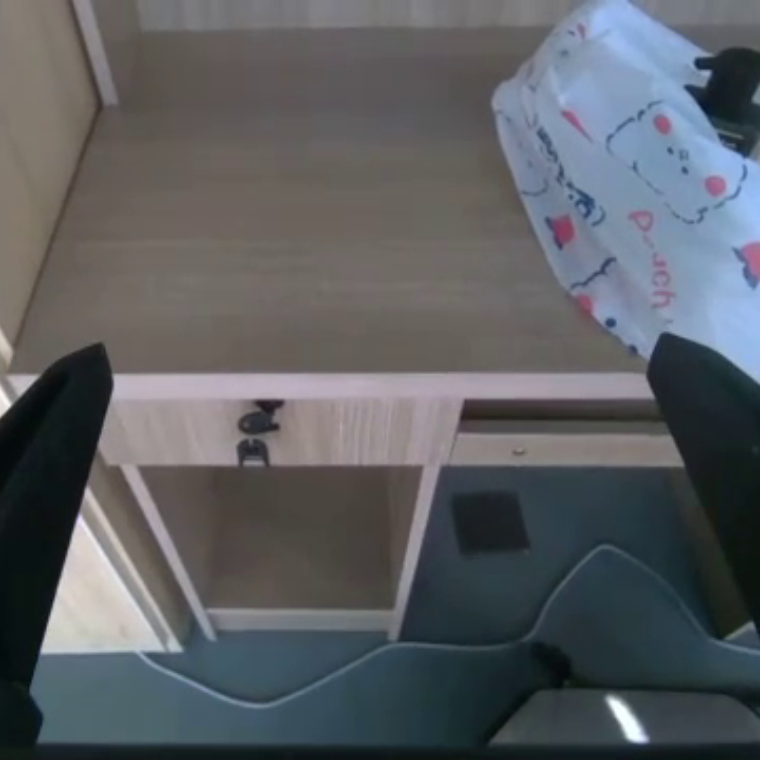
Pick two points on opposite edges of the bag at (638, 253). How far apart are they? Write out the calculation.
Real span ~ 14.1 cm
Edge pixels: (581, 307), (742, 158)
Apparent span = sqrt((742 - 581)**2 + (307 - 158)**2) = 219 px
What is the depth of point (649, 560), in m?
1.07
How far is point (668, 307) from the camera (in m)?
0.42
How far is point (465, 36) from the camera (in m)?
0.71
